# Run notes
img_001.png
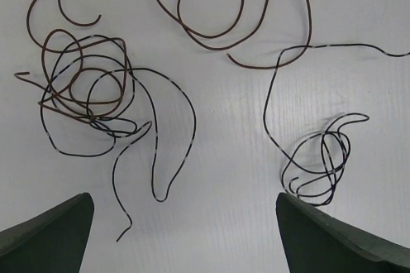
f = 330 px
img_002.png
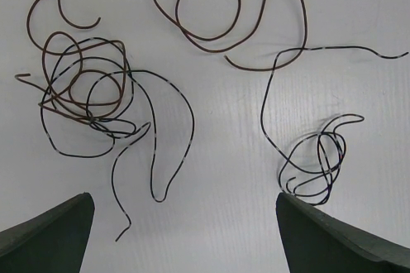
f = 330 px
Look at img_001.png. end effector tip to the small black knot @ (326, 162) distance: 6 inches
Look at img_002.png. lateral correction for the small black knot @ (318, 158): Right
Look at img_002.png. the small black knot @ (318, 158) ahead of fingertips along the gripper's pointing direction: 4 inches
